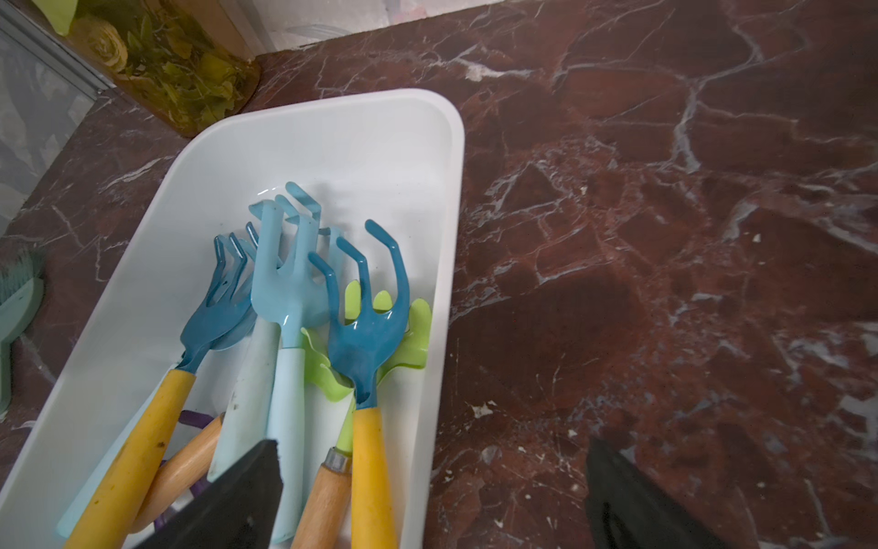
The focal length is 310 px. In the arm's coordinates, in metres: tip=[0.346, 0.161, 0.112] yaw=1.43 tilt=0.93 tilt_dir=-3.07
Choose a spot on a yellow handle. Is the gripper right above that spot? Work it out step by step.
Yellow handle: at (102, 529)
Going straight down, the gripper lands at: (479, 442)
Error right in the picture ~ -0.201 m
Error up in the picture ~ -0.041 m
Picture right, in the arm's axes = (cos(yaw), sin(yaw)) = (cos(1.43), sin(1.43)) = (0.140, 0.990)
Picture up, in the arm's axes = (-sin(yaw), cos(yaw)) = (-0.990, 0.140)
Move = error right * picture right + error up * picture up = -0.201 * (0.140, 0.990) + (-0.041) * (-0.990, 0.140) = (0.012, -0.205) m
Target = tip + move = (0.346, 0.161) + (0.012, -0.205) = (0.358, -0.044) m
Distance to move = sqrt(0.012**2 + (-0.205)**2) = 0.205 m
Lined up (within 0.02 m)? 0.205 >= 0.02, so no
